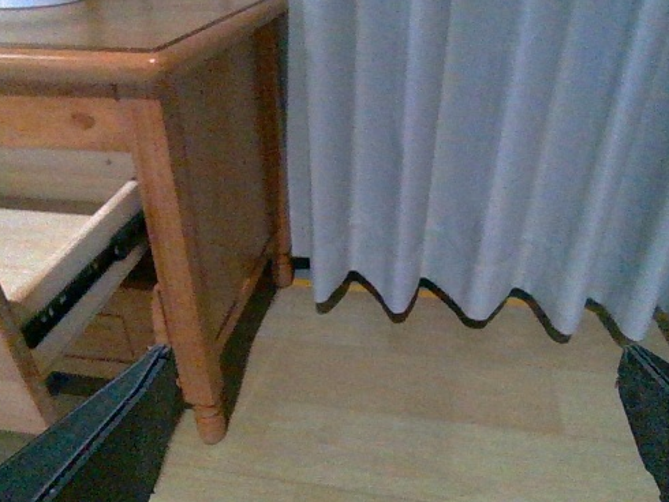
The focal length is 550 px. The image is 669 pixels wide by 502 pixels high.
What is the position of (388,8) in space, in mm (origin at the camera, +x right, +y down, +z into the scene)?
(71, -318, 704)

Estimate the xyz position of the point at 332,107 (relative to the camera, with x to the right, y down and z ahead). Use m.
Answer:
(-0.003, -0.209, 0.784)

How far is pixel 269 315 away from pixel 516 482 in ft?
1.57

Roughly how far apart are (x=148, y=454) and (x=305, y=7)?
0.71m

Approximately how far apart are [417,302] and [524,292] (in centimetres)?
20.6

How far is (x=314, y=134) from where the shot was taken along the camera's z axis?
0.79 m

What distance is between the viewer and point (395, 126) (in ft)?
2.59

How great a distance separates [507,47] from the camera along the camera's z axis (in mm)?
711

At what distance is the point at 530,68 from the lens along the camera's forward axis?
2.281ft

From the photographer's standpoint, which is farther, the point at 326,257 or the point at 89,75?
the point at 326,257

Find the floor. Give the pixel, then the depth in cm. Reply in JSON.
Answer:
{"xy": [432, 429], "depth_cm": 75.0}

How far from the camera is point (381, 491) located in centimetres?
67.3

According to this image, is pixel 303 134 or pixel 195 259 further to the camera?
pixel 303 134

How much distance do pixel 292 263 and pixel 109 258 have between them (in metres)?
0.54

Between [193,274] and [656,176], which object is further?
[656,176]

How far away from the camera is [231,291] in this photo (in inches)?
26.83

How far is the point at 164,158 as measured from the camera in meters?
0.48

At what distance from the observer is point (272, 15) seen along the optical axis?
0.68m
